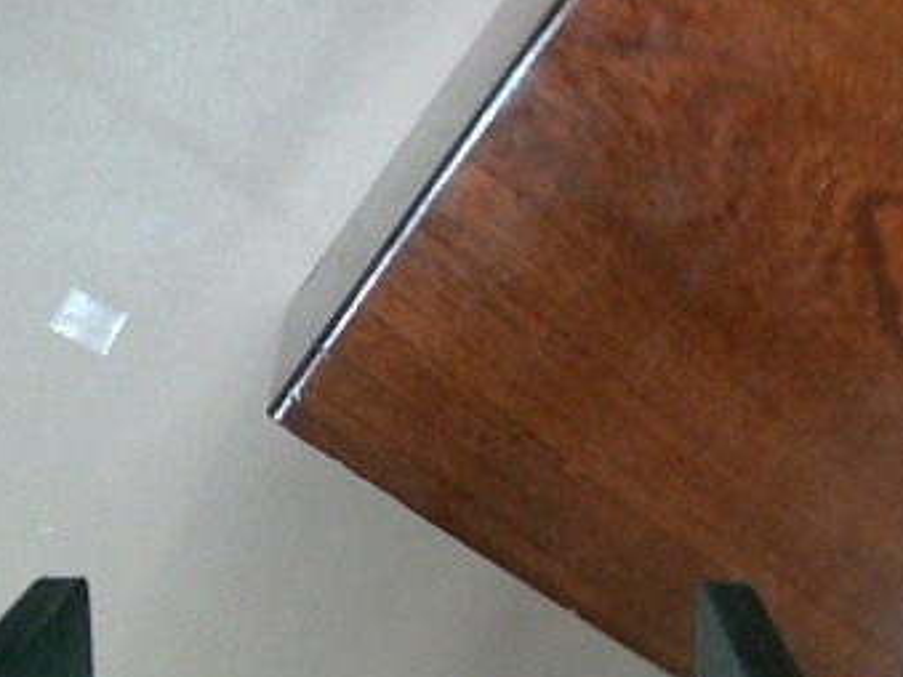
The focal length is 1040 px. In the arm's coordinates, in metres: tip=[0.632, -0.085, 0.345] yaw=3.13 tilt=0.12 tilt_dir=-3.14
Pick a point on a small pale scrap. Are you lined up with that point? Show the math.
Small pale scrap: pixel (89, 321)
Where the gripper would land: (368, 387)
Error right in the image ≈ -0.128 m
Error up in the image ≈ -0.013 m (as if seen from straight overhead; perspective puts the point's pixel above the landing spot)
Image right, in the arm's axes = (cos(yaw), sin(yaw)) = (cos(3.13), sin(3.13)) = (-1.000, 0.012)
Image up, in the arm's axes = (-sin(yaw), cos(yaw)) = (-0.012, -1.000)
Move = error right × image right + error up × image up = -0.128 × (-1.000, 0.012) + (-0.013) × (-0.012, -1.000) = (0.128, 0.011) m
Target = tip + move = (0.632, -0.085) + (0.128, 0.011) = (0.760, -0.074) m
Length of the move = √(0.128² + 0.011²) = 0.128 m
Lined up (within 0.02 m)? 0.128 ≥ 0.02, so no
